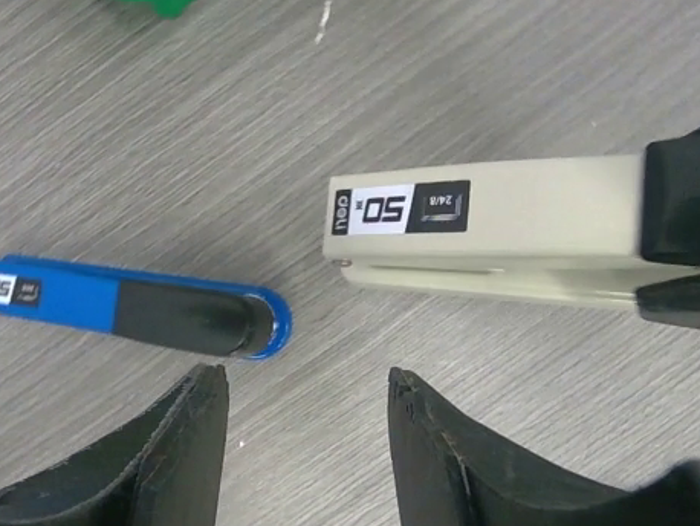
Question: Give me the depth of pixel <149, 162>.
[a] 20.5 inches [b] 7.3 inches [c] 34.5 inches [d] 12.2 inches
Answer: [d]

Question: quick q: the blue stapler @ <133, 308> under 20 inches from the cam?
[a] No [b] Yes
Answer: [b]

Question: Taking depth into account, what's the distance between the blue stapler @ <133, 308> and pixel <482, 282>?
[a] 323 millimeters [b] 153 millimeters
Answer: [b]

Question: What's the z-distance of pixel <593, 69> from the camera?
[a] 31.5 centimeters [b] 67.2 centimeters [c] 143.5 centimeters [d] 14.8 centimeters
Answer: [a]

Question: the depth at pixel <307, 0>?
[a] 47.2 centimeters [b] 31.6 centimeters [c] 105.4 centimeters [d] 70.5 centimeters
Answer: [b]

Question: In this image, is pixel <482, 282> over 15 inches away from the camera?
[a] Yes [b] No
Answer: [b]

